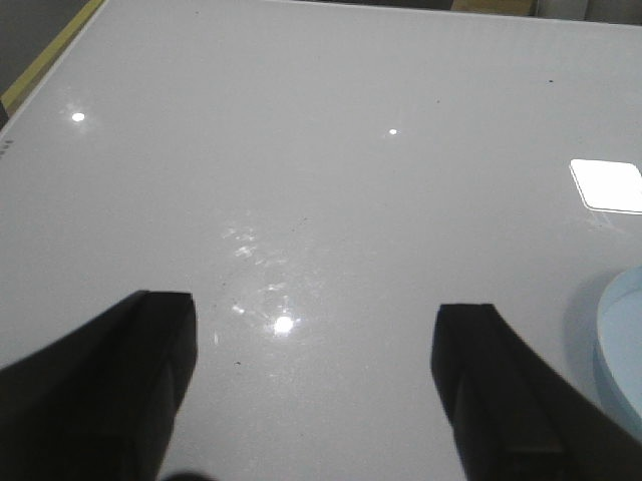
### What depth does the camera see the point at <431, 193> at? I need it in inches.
About 19.2 inches.

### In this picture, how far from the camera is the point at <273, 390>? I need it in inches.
The depth is 13.6 inches.

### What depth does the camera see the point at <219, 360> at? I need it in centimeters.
Looks like 36.0 centimeters.

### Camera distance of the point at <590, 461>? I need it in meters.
Its depth is about 0.067 meters.

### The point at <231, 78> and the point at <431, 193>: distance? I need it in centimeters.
Estimated: 29.7 centimeters.

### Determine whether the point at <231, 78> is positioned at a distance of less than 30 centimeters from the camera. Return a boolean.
False

